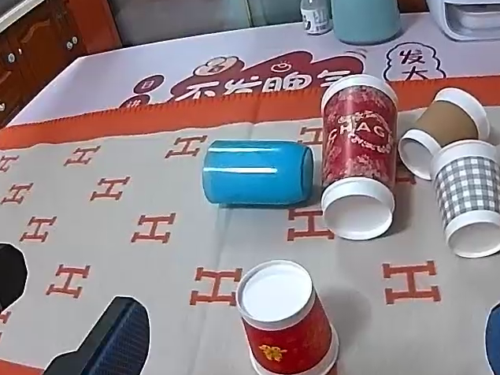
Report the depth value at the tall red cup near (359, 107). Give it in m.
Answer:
The distance from the camera to the tall red cup near (359, 107) is 0.489 m.
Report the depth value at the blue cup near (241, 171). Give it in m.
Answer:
The distance from the camera to the blue cup near (241, 171) is 0.479 m.
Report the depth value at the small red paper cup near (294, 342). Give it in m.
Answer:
The distance from the camera to the small red paper cup near (294, 342) is 0.320 m.
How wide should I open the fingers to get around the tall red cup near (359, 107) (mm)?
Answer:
The width across the tall red cup near (359, 107) works out to 69 mm.
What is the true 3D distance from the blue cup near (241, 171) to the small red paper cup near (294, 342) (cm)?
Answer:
A straight line from the blue cup near (241, 171) to the small red paper cup near (294, 342) would be 20.8 cm long.
